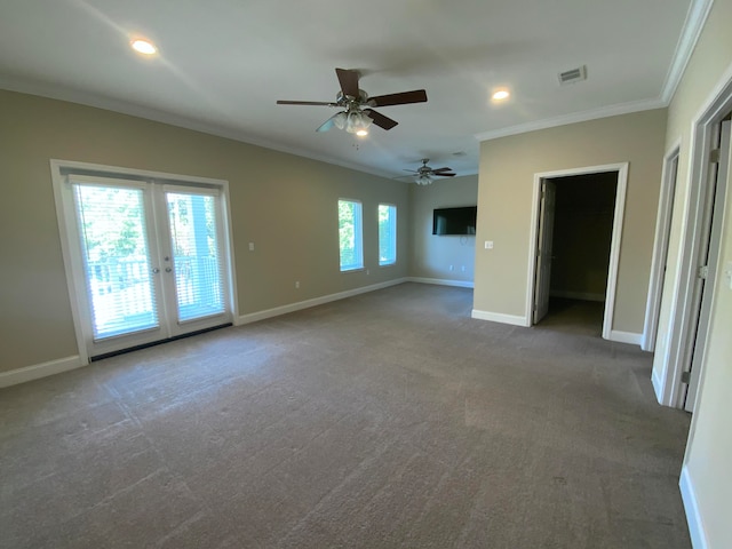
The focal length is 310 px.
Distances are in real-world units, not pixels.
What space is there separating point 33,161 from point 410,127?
4.00 metres

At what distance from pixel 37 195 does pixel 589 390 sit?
5.38 m

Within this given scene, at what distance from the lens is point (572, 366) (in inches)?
125

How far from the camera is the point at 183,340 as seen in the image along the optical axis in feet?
13.3

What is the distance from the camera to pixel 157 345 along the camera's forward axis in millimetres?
3824

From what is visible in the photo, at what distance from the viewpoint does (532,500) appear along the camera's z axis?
5.27ft

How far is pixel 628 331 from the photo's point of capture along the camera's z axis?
12.5 feet

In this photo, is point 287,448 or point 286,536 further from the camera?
point 287,448

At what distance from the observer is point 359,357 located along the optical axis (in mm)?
3434

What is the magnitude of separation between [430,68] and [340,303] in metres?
4.24

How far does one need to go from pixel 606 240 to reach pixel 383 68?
5663mm

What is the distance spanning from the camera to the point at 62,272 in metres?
3.12

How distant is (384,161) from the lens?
20.2ft

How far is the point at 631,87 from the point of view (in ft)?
9.98

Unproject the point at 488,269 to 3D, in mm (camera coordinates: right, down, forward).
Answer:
(1872, -78, 4711)

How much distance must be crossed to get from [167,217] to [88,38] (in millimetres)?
1972

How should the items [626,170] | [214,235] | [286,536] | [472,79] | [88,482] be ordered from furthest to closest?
[214,235] > [626,170] > [472,79] > [88,482] > [286,536]

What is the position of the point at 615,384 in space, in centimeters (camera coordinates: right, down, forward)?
(226, 100, 279)

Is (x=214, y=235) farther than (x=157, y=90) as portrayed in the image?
Yes

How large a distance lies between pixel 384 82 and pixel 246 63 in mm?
1220

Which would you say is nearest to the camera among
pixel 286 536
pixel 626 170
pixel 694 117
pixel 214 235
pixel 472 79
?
pixel 286 536

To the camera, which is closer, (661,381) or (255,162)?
(661,381)

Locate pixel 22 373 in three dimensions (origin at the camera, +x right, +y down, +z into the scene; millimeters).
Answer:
(-3284, 945, 2957)
